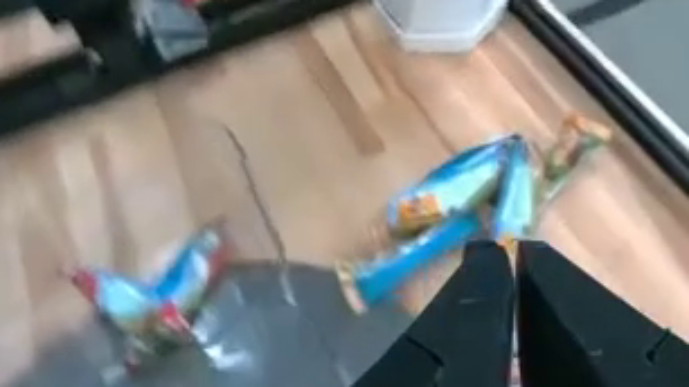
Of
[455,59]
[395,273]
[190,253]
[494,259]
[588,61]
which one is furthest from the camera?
[455,59]

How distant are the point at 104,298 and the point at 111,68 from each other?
27.0cm

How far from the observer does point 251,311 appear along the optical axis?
0.565 meters

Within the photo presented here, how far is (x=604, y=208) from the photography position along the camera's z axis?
0.558 meters

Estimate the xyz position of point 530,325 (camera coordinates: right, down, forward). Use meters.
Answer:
(0.023, 0.016, 0.090)

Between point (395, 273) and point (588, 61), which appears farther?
point (588, 61)

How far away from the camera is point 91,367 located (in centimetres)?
56.3

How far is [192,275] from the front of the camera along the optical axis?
0.572 metres

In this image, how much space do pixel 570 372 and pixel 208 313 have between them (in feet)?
1.686

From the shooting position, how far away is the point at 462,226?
55.2 centimetres

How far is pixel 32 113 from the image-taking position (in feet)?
2.397

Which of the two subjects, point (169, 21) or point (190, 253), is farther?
point (169, 21)

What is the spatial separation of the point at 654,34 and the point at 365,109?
142.6 centimetres

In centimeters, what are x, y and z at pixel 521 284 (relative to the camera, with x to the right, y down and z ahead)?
(2.2, 1.1, 9.1)

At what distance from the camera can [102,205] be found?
0.660 meters

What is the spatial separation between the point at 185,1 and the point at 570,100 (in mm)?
398

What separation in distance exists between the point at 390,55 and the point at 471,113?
0.374ft

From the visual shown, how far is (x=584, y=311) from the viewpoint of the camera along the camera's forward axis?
0.079m

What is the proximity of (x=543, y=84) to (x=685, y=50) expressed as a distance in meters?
1.334

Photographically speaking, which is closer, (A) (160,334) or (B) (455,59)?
(A) (160,334)

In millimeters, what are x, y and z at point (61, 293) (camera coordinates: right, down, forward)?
(-215, 76, 612)

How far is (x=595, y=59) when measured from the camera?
636 mm

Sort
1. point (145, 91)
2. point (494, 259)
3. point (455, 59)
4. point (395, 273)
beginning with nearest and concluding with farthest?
point (494, 259), point (395, 273), point (455, 59), point (145, 91)
